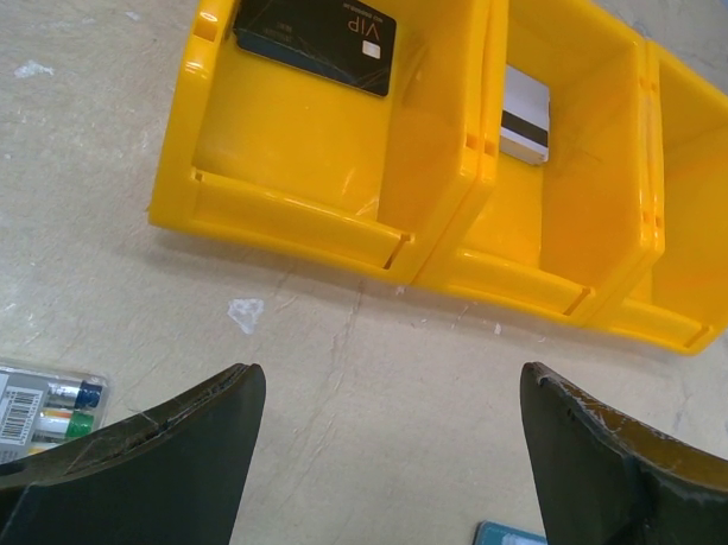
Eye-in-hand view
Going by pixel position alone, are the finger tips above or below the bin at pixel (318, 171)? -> below
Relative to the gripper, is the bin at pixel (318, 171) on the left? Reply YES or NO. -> YES
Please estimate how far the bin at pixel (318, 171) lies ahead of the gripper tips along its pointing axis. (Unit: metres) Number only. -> 0.145
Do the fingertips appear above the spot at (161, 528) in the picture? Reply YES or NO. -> YES
